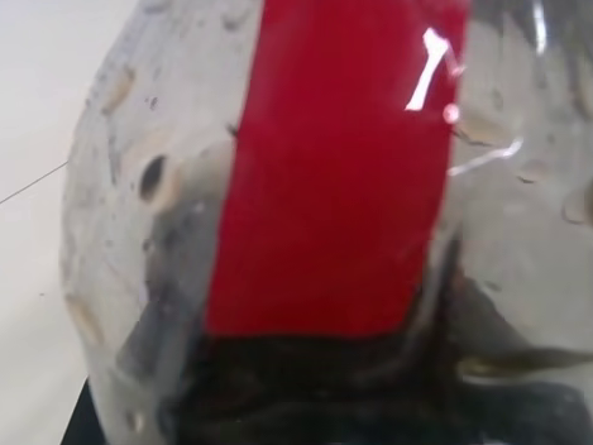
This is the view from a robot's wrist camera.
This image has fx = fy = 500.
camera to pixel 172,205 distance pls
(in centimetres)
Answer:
15.5 cm.
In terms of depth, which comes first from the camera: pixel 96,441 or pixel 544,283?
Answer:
Pixel 96,441.
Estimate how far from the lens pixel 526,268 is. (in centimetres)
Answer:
15.2 cm.
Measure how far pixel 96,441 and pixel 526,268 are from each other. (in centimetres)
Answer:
13.1 cm.
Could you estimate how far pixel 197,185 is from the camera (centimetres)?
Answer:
15.3 cm.
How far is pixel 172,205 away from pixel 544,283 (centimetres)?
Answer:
11.4 cm.
